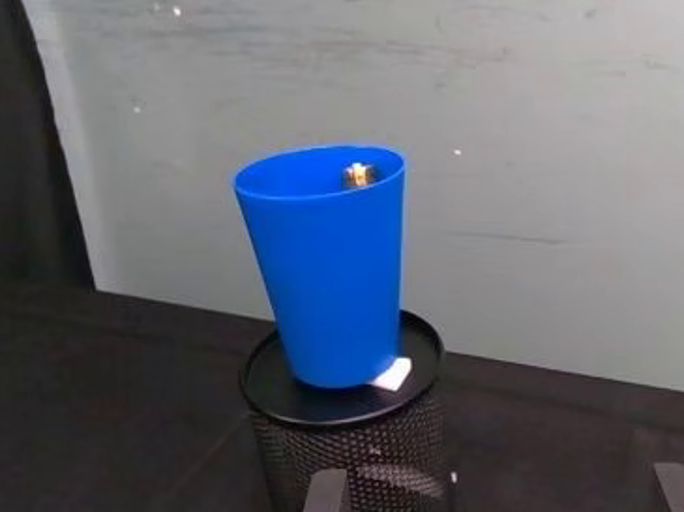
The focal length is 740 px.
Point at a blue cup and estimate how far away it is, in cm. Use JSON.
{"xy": [323, 235], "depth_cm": 24.7}
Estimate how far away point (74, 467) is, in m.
0.40
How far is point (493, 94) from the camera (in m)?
0.72
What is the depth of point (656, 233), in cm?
72.2
